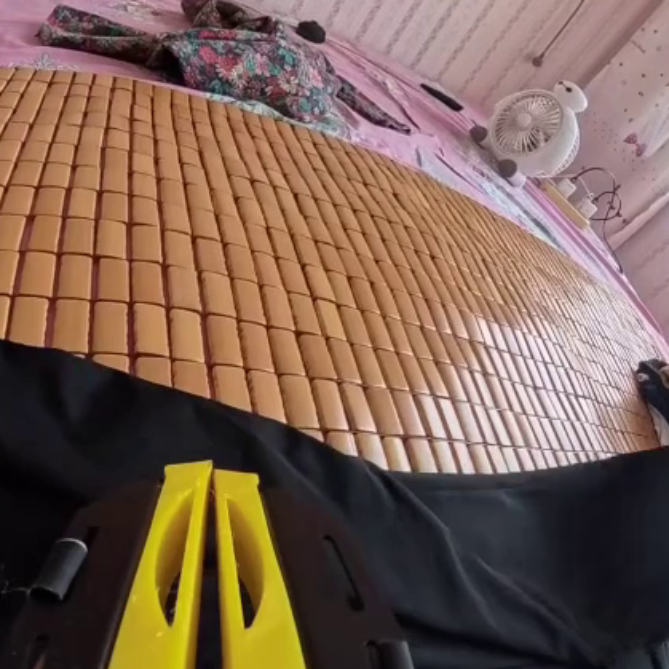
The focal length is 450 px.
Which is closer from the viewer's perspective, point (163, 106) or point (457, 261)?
point (163, 106)

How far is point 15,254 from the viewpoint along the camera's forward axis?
12.11 inches

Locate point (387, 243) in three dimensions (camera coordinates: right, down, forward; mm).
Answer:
(73, -125, 628)

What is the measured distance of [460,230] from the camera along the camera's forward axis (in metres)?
0.825

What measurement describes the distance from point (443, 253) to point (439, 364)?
26.0cm

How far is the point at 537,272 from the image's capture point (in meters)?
0.953

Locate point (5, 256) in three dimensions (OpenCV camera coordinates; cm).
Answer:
(-25.6, -8.0, 30.2)

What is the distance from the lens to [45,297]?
297 millimetres

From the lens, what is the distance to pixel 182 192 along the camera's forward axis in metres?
0.467

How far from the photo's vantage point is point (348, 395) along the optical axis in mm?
398

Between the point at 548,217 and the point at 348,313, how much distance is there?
1.203 metres

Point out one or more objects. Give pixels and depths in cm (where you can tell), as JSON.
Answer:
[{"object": "bamboo mat", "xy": [120, 211], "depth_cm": 39.7}, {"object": "small fan", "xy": [535, 131], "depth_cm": 136.8}, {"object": "floral garment", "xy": [216, 51]}]

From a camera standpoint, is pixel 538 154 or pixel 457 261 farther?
pixel 538 154

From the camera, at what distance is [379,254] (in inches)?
23.49

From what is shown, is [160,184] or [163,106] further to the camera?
[163,106]

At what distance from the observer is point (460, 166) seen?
46.27 inches

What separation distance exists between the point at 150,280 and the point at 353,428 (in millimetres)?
210

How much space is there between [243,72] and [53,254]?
0.559 metres
